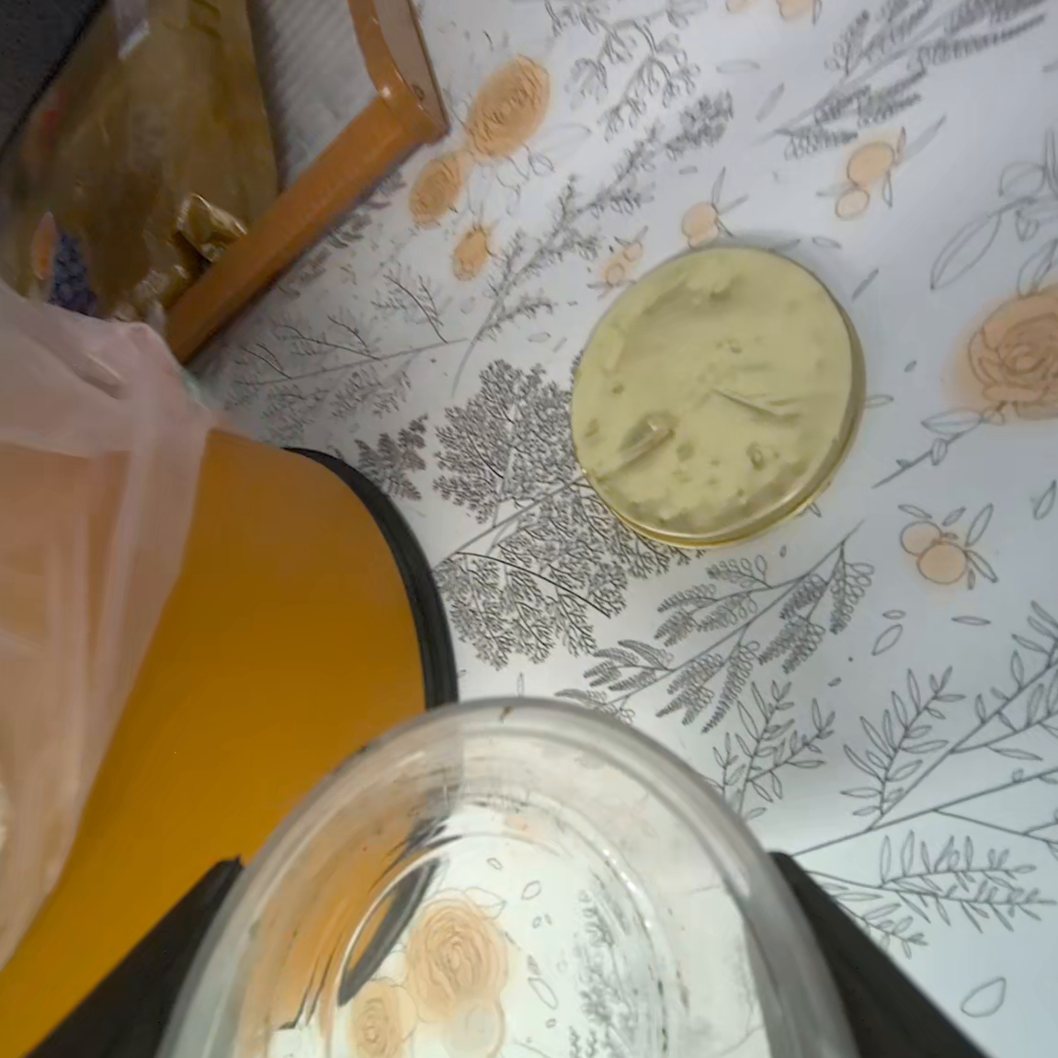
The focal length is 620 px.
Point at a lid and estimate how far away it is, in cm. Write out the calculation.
Location: (721, 366)
Edges: (639, 280), (794, 513)
Apparent span = √((794 − 639)² + (513 − 280)²) = 280 px
Real span ≈ 8.3 cm
Depth = focal length × real span / apparent span = 620 × 8.3 / 280 = 18.4 cm
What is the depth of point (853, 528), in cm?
16.8
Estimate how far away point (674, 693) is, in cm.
18.7
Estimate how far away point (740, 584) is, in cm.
18.1
